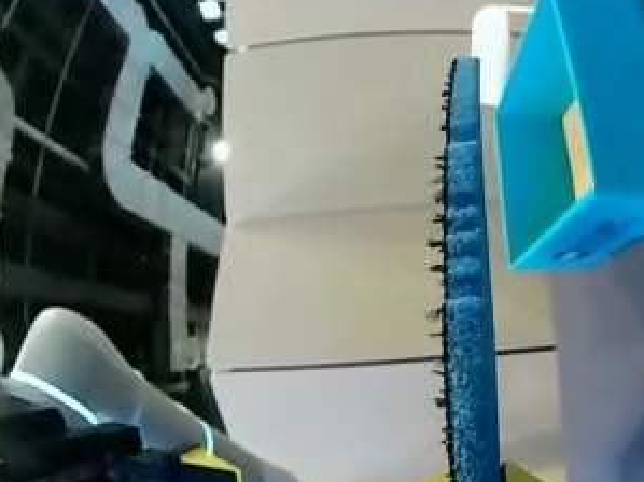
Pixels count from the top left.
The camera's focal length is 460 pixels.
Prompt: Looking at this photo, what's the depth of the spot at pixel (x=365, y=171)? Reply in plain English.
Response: It's about 1.96m away.

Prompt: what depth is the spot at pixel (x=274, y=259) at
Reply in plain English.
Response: Around 1.94m.

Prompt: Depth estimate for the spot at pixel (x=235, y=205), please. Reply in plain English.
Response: Roughly 2.08m from the viewpoint.

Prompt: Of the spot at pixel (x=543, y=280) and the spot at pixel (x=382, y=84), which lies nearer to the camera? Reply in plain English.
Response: Closer: the spot at pixel (x=543, y=280)

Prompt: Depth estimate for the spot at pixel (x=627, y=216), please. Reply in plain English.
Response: 0.40m, roughly.

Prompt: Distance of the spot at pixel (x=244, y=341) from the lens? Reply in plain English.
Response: Roughly 1.78m.

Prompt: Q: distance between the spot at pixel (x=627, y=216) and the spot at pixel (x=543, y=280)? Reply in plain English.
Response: About 1.37m apart.

